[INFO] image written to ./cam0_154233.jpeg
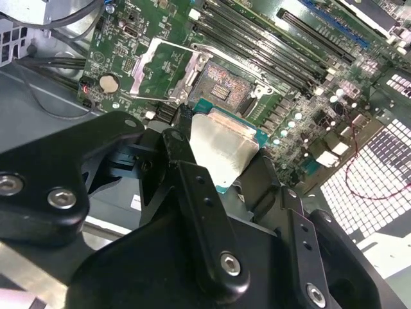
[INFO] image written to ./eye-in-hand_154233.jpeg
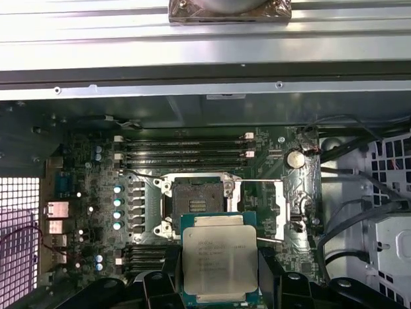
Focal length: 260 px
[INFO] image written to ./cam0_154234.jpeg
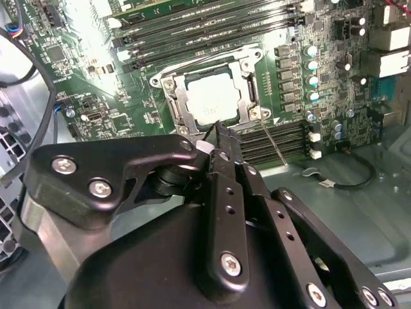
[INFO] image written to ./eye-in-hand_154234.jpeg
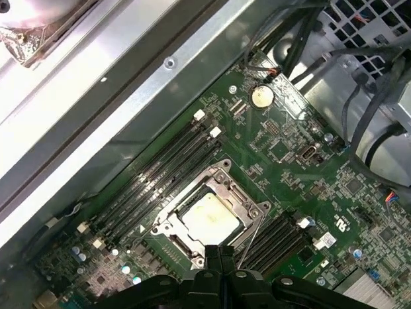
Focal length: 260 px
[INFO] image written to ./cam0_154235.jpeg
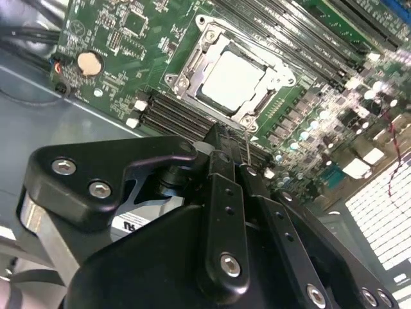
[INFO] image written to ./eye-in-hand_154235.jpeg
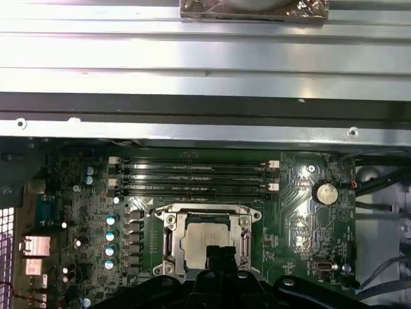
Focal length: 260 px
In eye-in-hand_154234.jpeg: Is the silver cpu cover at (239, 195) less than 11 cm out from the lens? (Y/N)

N

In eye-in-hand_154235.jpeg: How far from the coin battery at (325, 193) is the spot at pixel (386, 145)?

15.0 cm

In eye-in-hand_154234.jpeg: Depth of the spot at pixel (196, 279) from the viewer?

10.5 cm

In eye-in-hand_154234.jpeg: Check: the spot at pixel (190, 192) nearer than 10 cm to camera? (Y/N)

N

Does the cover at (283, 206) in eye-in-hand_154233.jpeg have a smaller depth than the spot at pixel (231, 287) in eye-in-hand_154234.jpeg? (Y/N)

N

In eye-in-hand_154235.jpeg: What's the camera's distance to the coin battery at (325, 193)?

24.9 cm

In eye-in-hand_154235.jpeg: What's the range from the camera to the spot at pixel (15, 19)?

28.6 cm

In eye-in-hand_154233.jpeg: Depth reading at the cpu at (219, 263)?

15.0 cm

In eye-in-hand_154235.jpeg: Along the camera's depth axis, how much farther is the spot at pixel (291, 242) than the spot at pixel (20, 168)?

6.4 cm

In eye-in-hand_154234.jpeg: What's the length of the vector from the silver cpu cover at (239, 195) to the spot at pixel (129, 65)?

17.5 cm

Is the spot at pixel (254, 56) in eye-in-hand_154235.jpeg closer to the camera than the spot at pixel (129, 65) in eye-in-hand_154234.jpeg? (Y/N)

N

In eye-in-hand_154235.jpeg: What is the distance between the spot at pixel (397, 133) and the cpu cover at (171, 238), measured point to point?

20.0 cm

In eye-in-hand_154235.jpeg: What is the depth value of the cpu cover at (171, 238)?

24.8 cm

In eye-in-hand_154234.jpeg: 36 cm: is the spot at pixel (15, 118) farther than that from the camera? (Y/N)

N

